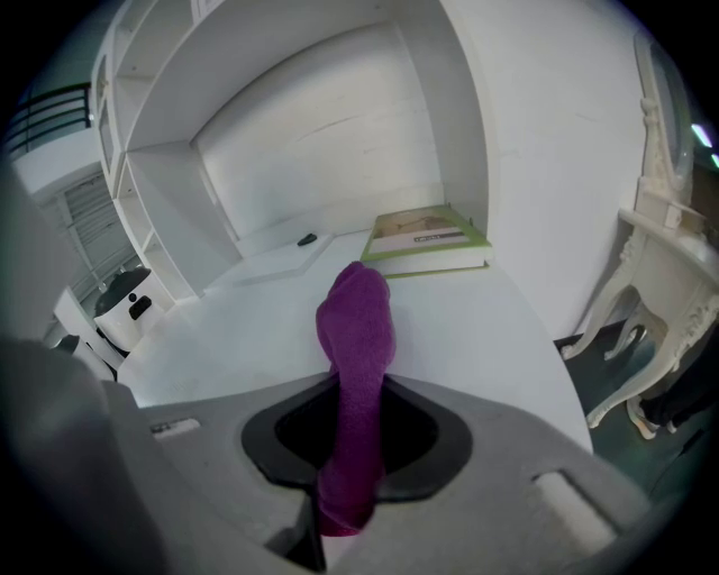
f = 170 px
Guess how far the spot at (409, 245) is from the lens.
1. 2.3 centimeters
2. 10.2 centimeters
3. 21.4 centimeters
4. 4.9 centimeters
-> 3
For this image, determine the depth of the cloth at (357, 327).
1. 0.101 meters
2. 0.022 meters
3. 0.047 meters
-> 1
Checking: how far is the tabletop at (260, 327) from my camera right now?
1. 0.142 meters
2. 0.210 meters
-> 2
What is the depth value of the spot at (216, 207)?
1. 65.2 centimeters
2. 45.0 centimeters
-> 2
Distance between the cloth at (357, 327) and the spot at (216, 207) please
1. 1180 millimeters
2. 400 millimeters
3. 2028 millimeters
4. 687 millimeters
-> 4
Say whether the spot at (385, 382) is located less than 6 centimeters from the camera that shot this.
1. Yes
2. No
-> 2
